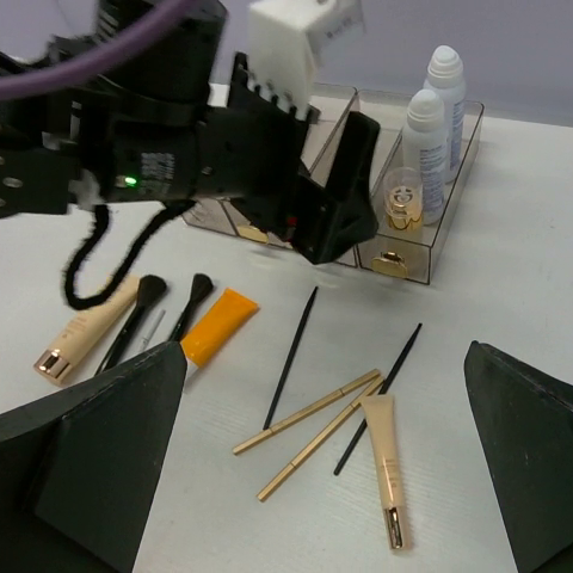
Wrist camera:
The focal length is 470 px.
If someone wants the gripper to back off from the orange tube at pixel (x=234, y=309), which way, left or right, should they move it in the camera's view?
right
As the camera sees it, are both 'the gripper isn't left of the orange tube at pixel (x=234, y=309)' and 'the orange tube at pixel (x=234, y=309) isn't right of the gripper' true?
yes
